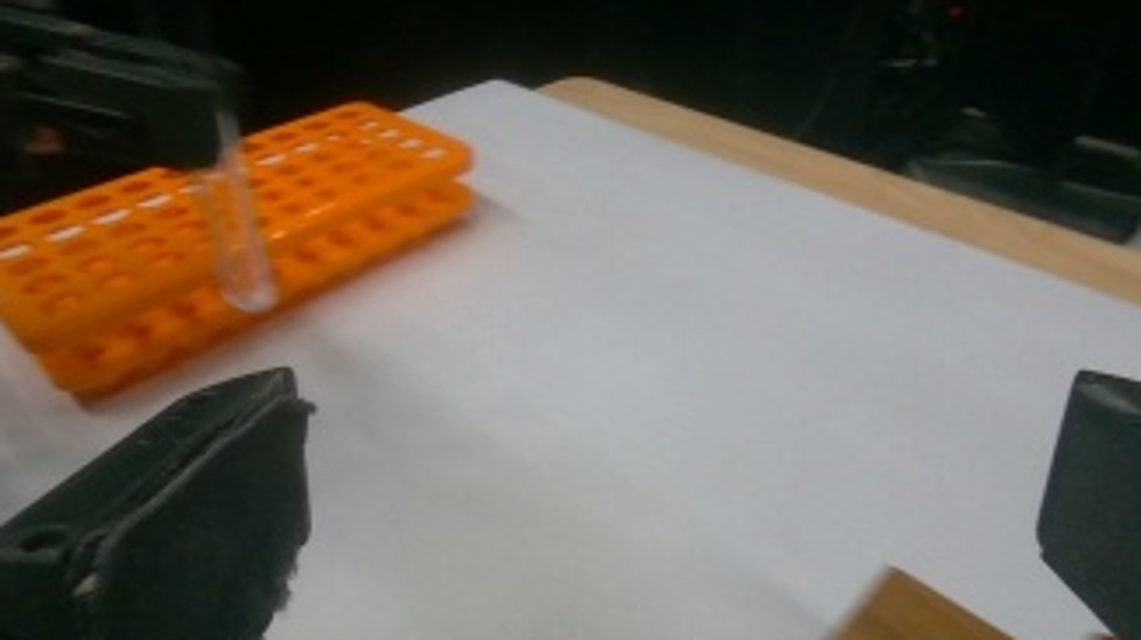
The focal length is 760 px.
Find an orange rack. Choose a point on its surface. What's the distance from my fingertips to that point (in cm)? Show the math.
Where the fingertips would meet: at (653, 400), depth: about 11.2 cm
Orange rack: at (92, 274), depth: about 34.5 cm
Ahead = object depth - fingertip depth = 34.5 - 11.2 = 23.3 cm
Right of the fingertips: about -23.8 cm
Down from the fingertips: about -4.4 cm
Distance = sqrt(ahead^2 + right^2 + down^2) = sqrt(23.3^2 + (-23.8)^2 + (-4.4)^2) = 33.6 cm
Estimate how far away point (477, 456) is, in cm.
31.4
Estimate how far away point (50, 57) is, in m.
0.184
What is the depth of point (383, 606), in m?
0.259
